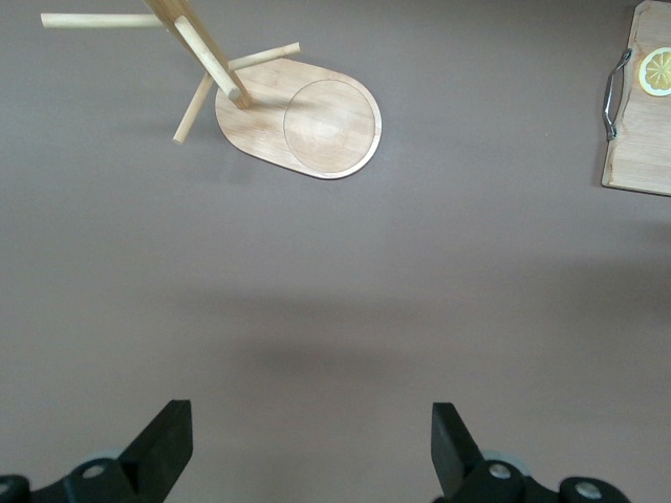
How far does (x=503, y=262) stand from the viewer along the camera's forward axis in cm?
56.3

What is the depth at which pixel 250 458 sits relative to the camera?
58.5 cm

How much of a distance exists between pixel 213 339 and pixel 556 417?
1.668ft

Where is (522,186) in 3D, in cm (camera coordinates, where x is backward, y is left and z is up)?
(-55.2, -25.1, 9.6)

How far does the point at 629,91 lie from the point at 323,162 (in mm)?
412

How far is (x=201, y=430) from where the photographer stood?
22.75 inches

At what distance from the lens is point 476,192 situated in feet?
1.809

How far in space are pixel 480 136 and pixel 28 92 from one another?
0.595 metres

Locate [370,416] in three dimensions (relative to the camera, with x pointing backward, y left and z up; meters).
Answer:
(-0.582, -0.046, -0.231)

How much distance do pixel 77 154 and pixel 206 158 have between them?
17.0 centimetres

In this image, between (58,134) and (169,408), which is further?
(58,134)

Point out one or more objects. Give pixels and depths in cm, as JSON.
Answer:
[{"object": "rack", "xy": [299, 110], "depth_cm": 52.7}]

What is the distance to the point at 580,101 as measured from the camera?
54.1 cm

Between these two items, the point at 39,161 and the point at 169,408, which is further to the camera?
the point at 39,161

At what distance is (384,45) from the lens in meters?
0.528

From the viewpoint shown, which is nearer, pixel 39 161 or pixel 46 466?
pixel 39 161

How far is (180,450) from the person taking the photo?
141mm

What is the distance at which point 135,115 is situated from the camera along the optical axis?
1.736 feet
